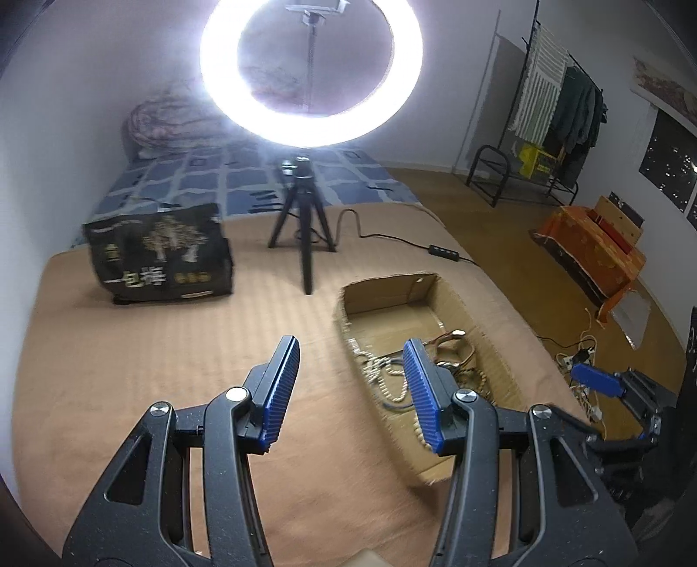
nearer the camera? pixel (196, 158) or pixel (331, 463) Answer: pixel (331, 463)
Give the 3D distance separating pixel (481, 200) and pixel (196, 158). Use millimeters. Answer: approximately 1764 mm
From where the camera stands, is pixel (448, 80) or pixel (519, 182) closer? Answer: pixel (448, 80)
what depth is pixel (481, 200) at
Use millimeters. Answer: approximately 1709 mm
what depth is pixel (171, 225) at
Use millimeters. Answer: approximately 293 mm
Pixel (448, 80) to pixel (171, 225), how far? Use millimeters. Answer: approximately 1946 mm
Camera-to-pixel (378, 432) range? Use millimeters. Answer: approximately 272 mm
